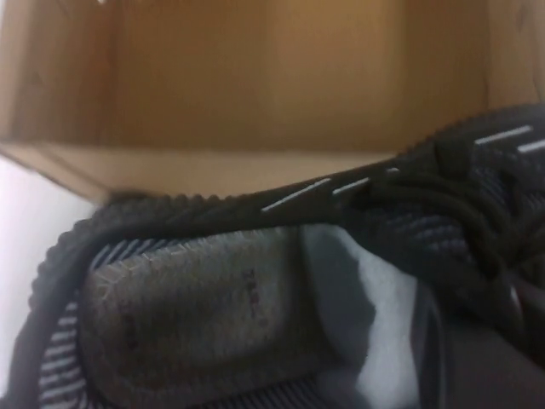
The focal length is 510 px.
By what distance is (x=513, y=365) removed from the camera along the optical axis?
0.253ft

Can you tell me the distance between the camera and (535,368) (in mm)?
76
